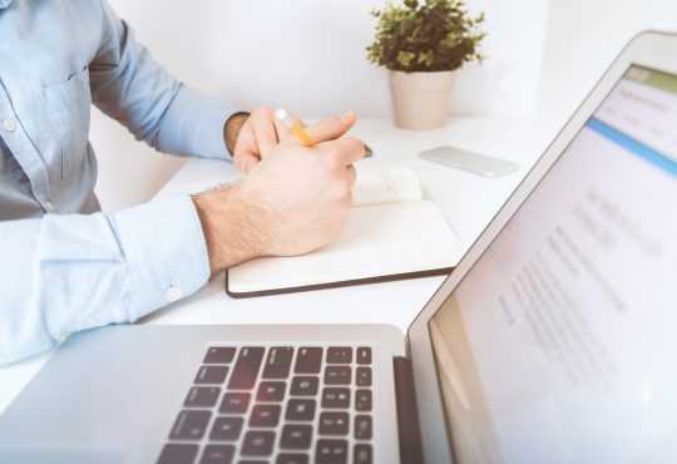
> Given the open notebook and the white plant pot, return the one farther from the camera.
The white plant pot.
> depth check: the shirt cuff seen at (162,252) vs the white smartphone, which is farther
The white smartphone.
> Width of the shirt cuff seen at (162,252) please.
3.7 inches.
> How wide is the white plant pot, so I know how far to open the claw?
3.2 inches.
